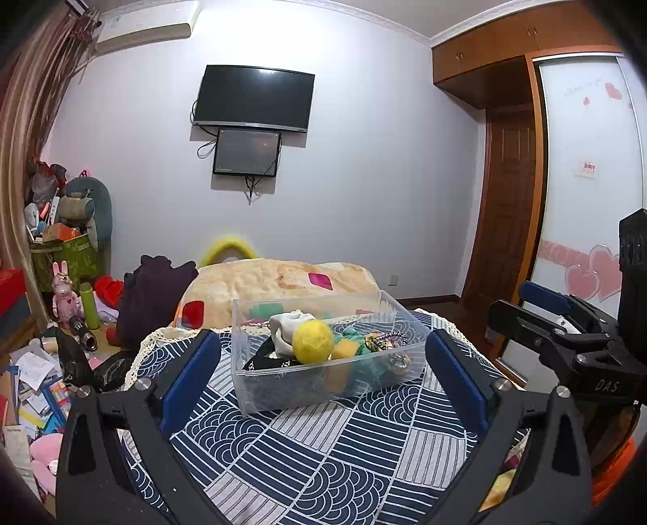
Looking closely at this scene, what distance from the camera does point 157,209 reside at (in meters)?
1.319

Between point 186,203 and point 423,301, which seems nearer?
point 186,203

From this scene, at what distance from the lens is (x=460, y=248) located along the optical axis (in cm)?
220.9

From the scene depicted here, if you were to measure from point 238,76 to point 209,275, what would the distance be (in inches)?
50.12

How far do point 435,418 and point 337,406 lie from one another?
0.124 metres

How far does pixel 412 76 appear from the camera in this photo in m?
1.552

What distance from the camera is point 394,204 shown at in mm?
1829

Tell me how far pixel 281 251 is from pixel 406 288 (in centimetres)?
115.6

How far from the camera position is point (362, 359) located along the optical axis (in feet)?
0.835

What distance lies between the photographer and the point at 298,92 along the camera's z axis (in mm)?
1317

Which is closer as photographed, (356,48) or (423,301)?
(356,48)

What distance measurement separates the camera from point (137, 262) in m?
1.355

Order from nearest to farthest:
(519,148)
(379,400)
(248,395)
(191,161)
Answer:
(248,395)
(379,400)
(191,161)
(519,148)

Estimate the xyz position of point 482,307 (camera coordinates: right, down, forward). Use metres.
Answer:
(1.496, 0.442, 1.977)

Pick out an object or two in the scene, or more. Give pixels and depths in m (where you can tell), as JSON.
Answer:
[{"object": "yellow-green sponge", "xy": [347, 348], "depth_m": 0.277}, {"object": "clear plastic bin", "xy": [323, 387]}, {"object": "yellow fuzzy ball", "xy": [312, 340], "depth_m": 0.236}, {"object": "blue-and-white patterned cloth", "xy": [323, 456], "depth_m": 0.195}, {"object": "folded beige blanket", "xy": [279, 282], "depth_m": 0.813}, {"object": "TV", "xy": [254, 99], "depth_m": 1.253}]

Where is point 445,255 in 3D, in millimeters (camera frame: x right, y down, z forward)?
(1155, -55, 2165)

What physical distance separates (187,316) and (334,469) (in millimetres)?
592

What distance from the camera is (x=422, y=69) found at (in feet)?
5.105
